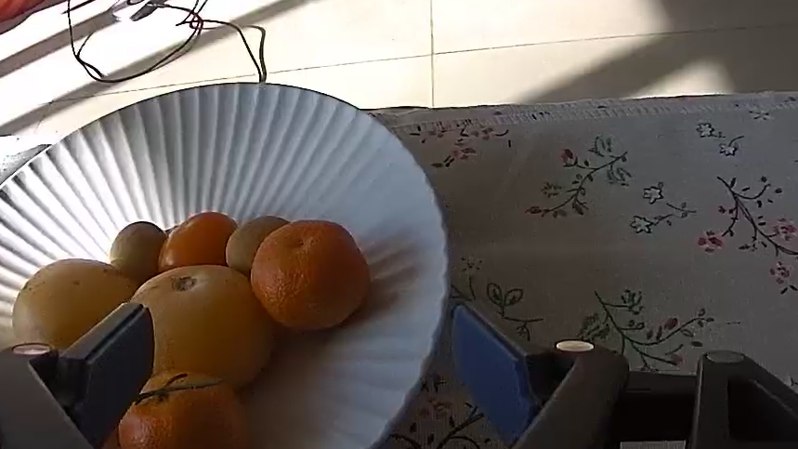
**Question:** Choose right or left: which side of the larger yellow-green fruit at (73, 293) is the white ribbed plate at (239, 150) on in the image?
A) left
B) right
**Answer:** B) right

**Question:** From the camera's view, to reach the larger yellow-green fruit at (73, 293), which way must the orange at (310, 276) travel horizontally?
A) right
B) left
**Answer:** B) left

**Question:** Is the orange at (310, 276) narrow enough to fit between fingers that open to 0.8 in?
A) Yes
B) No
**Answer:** B) No

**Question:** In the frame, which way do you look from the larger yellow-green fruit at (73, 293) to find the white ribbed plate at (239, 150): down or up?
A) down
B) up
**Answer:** B) up

